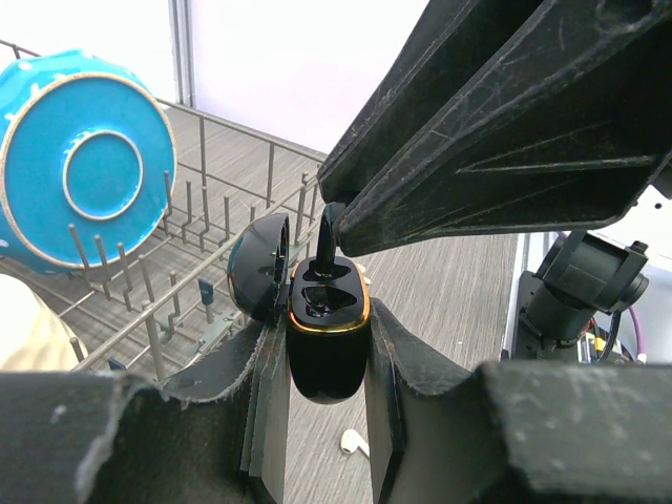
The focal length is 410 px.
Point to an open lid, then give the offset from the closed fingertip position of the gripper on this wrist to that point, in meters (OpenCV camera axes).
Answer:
[257, 281], offset (-0.016, -0.011, -0.048)

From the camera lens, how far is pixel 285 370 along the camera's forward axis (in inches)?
4.35

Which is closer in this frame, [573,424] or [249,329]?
[573,424]

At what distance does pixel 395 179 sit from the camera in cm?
10.0

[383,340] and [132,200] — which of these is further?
[132,200]

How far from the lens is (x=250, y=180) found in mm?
662

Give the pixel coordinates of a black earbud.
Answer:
(331, 239)

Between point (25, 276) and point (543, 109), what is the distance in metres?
0.481

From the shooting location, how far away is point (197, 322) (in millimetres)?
421

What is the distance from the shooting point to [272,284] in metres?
0.103

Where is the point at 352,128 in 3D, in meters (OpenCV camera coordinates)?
(0.004, -0.035, 0.116)

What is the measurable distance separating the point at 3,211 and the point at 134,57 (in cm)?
57.6

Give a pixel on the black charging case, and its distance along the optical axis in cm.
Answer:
(328, 348), 10.5 cm

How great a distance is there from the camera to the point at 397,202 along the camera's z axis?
0.341 feet

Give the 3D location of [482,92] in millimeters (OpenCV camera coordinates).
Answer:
(31, -34, 86)

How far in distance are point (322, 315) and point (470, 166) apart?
2.09 inches

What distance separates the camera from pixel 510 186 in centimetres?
11.4

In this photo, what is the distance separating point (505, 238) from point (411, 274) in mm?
204

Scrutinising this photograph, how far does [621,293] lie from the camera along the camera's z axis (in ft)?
1.238

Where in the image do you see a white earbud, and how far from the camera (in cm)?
(356, 444), 34.1 cm

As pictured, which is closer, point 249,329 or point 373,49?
point 249,329
